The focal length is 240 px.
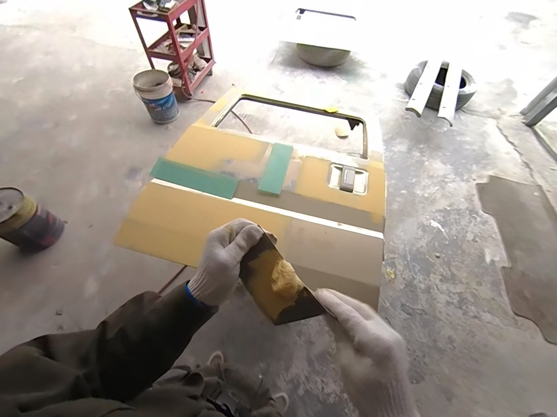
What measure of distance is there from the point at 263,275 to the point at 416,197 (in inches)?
73.11

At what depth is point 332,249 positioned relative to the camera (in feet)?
2.874

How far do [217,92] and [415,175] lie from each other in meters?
2.109

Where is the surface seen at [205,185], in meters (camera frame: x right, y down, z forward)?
(-0.321, -0.100, 1.030)

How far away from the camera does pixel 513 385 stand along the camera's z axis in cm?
115.1

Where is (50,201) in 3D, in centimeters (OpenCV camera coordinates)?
(-162.8, -4.9, 168.0)

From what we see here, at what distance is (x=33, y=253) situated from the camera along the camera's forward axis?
1481 mm

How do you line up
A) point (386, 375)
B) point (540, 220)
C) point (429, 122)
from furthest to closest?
point (429, 122) > point (540, 220) > point (386, 375)

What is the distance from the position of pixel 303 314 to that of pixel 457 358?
4.739 ft

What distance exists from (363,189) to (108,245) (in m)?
1.575

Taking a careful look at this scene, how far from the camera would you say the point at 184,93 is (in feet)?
7.403

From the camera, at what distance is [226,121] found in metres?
2.257

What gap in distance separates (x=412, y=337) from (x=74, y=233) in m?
2.170

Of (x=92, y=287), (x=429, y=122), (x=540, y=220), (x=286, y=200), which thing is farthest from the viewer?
(x=429, y=122)

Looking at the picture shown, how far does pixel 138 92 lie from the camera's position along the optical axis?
1921 millimetres

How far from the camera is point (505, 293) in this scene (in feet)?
4.617

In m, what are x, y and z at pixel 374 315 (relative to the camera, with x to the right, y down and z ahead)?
(0.116, 0.129, 0.283)

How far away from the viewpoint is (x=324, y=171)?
1.077 meters

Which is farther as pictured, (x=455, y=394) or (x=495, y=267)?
(x=495, y=267)

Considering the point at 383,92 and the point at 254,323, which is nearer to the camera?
the point at 254,323

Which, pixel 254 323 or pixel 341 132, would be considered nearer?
pixel 254 323

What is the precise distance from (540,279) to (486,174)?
89.8 centimetres

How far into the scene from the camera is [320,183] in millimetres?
1043
